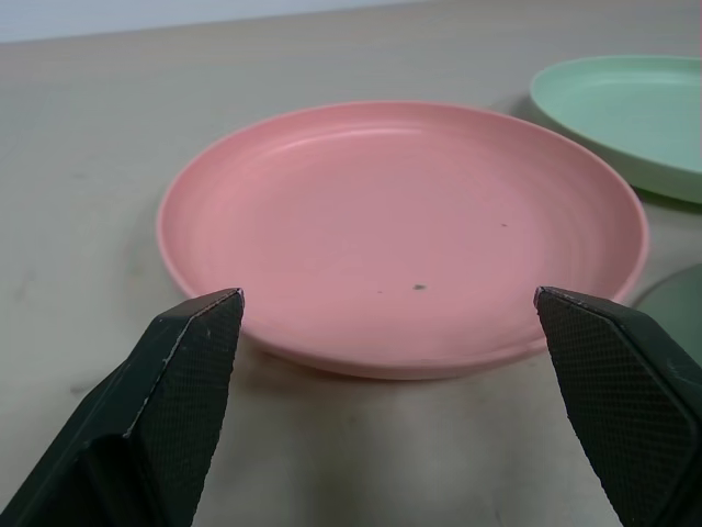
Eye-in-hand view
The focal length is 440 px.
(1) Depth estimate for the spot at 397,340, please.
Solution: ~0.145 m.
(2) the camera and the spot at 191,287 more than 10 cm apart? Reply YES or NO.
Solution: YES.
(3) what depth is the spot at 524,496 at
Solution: ~0.111 m.
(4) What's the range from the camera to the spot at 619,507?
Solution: ~0.072 m.
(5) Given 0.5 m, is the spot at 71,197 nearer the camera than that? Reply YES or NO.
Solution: YES.
